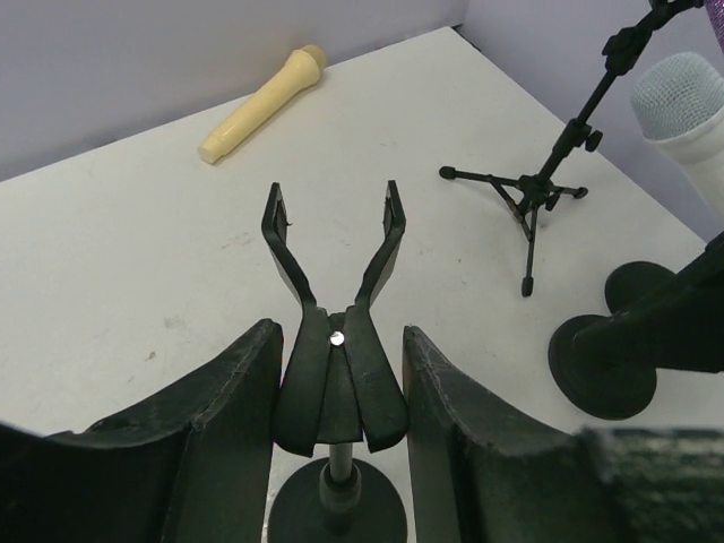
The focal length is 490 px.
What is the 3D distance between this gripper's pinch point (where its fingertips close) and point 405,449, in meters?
0.342

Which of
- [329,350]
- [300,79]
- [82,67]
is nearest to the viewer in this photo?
[329,350]

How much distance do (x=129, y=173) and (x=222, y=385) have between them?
561 mm

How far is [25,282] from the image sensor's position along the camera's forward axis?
48.8 cm

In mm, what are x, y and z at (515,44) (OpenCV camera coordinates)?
(251, -371, 803)

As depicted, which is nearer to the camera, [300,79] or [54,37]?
[54,37]

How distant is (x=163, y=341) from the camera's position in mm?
478

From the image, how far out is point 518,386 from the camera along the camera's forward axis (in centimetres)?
50.5

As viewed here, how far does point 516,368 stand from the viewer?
515mm

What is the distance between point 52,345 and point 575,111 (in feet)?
2.539

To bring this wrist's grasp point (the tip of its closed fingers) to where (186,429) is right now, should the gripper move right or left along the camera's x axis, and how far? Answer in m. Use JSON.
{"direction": "left", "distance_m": 0.019}

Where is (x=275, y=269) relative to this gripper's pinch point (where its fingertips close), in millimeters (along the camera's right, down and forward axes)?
(-89, -21, 388)

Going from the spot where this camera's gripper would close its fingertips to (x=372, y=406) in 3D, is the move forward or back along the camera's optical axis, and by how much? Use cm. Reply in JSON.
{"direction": "back", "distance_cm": 3.2}

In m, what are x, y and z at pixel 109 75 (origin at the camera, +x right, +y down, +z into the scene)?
(-0.283, -0.220, 0.544)

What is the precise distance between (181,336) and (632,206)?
1.962 ft

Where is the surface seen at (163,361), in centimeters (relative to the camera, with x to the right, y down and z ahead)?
(-19.1, 8.6, 46.7)

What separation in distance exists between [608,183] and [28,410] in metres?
0.731

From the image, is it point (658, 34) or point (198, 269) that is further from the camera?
point (658, 34)

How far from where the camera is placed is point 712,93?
0.264 metres

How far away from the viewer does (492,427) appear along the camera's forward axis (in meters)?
0.074

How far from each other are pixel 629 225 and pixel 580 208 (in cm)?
6.8

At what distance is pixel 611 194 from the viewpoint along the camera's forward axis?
2.206 ft

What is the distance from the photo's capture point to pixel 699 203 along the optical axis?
0.678 meters

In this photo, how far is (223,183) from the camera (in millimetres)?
588

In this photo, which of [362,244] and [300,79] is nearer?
[362,244]

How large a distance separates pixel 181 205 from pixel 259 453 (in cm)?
50.8

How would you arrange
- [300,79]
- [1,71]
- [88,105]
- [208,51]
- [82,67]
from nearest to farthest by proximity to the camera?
[1,71] → [82,67] → [88,105] → [208,51] → [300,79]
